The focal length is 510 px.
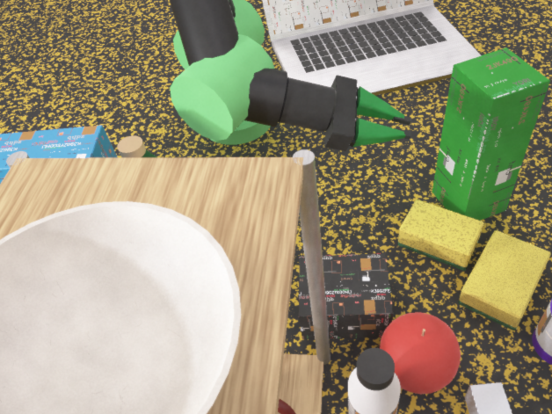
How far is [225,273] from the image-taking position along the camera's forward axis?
0.760 feet

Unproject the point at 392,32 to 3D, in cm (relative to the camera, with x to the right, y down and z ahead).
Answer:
(21.6, -32.3, 93.9)

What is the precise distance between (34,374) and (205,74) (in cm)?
39.3

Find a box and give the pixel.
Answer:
[486,132]

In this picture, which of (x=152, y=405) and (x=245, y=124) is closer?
(x=152, y=405)

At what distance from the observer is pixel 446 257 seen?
60.2 centimetres

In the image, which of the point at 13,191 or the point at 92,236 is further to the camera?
the point at 13,191

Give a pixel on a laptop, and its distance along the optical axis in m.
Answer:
(364, 39), 0.934 m

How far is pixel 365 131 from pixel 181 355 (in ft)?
1.433

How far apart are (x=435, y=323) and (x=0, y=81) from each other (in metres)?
0.924

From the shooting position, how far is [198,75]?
56.7cm

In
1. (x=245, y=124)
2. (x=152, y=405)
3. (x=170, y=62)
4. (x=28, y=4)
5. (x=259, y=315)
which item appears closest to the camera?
(x=152, y=405)

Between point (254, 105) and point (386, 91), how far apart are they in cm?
32.6

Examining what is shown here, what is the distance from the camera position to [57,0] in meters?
1.210

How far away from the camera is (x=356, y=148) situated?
0.763m

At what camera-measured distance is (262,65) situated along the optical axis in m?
0.605

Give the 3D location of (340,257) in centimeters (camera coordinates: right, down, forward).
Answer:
(7.3, 5.6, 57.3)

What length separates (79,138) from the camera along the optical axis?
533 mm

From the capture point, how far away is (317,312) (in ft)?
1.524

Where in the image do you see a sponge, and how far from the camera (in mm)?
(504, 279), 555 mm
